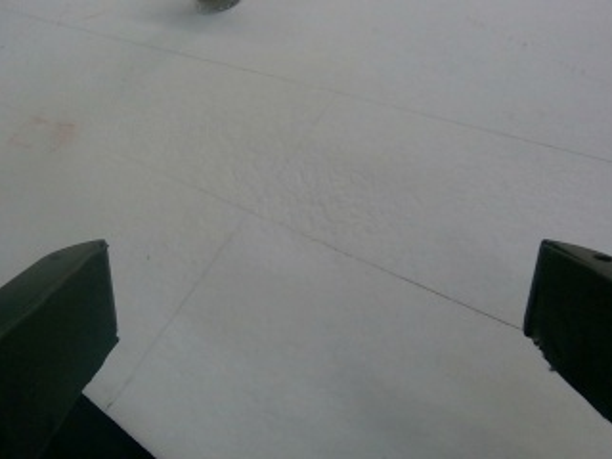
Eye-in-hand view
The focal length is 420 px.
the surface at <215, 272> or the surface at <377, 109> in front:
the surface at <215, 272>
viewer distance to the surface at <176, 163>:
235 millimeters
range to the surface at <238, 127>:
242 millimeters
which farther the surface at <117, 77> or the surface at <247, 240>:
the surface at <117, 77>
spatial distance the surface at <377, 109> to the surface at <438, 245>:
90 millimeters
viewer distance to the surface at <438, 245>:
184 millimeters
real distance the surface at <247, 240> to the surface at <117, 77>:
180 millimeters
